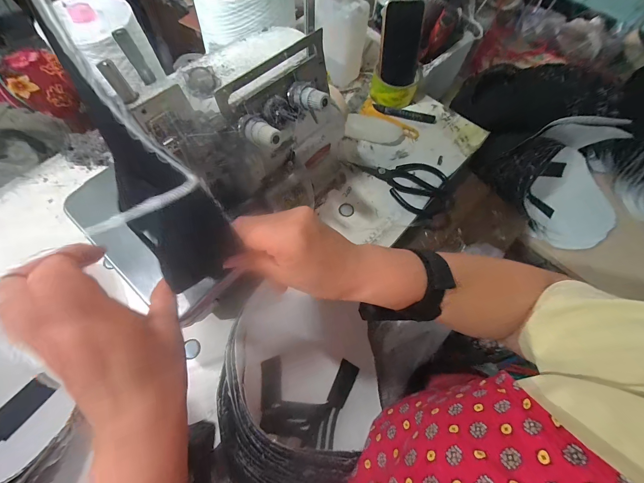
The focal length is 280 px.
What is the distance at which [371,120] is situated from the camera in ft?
1.71

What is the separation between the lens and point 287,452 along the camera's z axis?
263 millimetres

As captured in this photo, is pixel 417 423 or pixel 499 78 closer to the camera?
pixel 417 423

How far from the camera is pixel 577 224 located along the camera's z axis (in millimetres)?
642

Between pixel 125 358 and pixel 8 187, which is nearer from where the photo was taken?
pixel 125 358

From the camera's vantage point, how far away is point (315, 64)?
0.964ft

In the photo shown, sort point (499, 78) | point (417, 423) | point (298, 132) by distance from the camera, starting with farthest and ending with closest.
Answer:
point (499, 78) > point (298, 132) > point (417, 423)

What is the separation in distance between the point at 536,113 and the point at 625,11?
43.8cm

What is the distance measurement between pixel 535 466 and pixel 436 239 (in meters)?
0.36

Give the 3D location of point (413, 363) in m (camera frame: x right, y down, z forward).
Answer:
(0.138, 0.185, 0.418)

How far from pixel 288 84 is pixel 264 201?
131 mm

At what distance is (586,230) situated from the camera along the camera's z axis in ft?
2.06

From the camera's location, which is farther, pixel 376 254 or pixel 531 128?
pixel 531 128

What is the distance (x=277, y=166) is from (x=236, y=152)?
68 mm

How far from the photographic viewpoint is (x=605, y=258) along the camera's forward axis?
0.57 meters

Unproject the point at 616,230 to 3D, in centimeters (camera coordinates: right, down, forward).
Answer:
(58.7, -2.1, 54.8)

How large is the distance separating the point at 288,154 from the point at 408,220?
0.23m

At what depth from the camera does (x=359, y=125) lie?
520 millimetres

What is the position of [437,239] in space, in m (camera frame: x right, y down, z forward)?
(0.206, -0.004, 0.490)

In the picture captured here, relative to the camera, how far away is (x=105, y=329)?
6.58 inches

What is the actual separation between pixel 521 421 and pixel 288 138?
32.9 cm

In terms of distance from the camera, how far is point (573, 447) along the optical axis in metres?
0.16

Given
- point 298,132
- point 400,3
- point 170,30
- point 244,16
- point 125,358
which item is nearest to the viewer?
point 125,358
